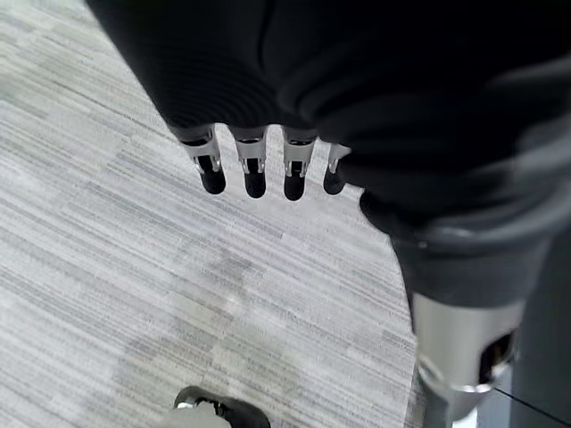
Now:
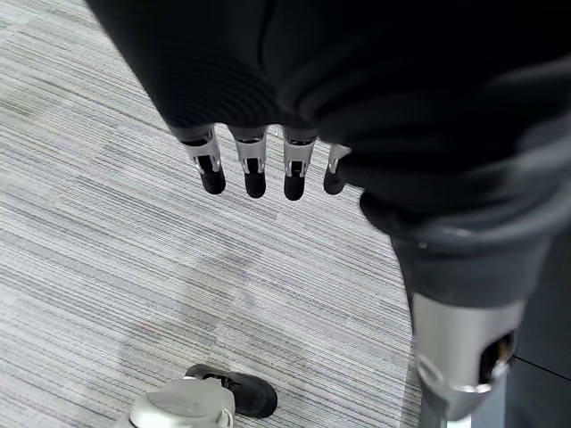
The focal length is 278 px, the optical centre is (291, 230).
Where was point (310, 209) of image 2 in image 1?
[316, 230]
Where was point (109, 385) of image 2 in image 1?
[98, 401]
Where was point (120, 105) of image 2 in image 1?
[137, 115]
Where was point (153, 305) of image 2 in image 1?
[151, 319]
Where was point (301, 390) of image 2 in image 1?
[296, 421]
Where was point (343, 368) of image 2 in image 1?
[340, 400]
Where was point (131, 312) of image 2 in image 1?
[128, 325]
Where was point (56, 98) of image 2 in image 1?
[74, 104]
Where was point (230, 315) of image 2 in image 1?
[228, 335]
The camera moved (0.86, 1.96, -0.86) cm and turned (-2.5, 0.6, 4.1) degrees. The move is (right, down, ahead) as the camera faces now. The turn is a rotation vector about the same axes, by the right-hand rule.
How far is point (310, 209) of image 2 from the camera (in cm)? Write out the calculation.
In image 1: (316, 230)
Lens distortion: small
Corrected for the turn = (316, 230) rotated by (2.5, -0.6, -4.1) degrees = (313, 216)
Shift in y = 216 − 209 = 7 px, too small to triangulate
Depth ≈ 72.3 cm
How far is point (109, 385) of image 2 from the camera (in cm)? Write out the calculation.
In image 1: (98, 401)
Lens distortion: small
Corrected for the turn = (98, 401) rotated by (2.5, -0.6, -4.1) degrees = (111, 399)
Shift in y = 399 − 385 = 14 px
Pixels from centre = 399 − 230 = 169 px
Depth = (focal length × move down − pixels from centre × move ahead) / shift = (278 × 1.96 − 169 × (-0.86)) / 14 = (544.88 − (-145.34)) / 14 = 690.22 / 14 = 49.3 cm
